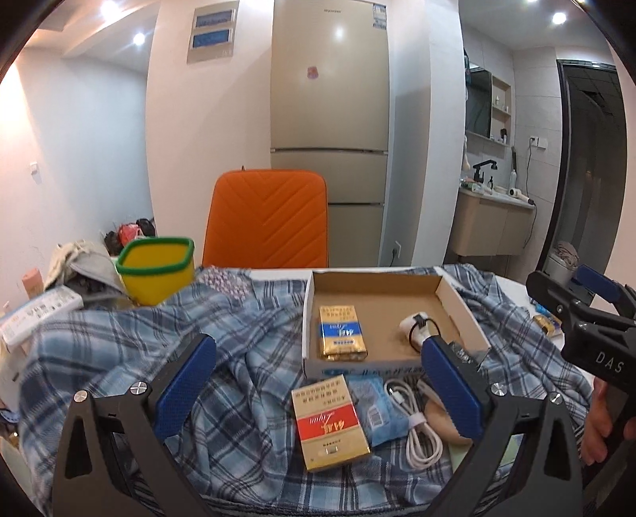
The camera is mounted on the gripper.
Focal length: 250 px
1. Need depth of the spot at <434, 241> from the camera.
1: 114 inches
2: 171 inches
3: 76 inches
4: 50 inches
4
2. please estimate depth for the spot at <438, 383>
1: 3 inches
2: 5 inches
1
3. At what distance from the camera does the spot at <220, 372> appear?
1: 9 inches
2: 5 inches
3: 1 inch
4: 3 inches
1
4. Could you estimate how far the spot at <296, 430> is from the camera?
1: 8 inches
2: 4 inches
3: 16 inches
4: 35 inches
1
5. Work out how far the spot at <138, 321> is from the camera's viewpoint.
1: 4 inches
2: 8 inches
2
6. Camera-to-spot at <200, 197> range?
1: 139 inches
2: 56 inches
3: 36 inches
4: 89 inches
2
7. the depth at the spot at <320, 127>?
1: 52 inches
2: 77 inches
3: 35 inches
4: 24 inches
3
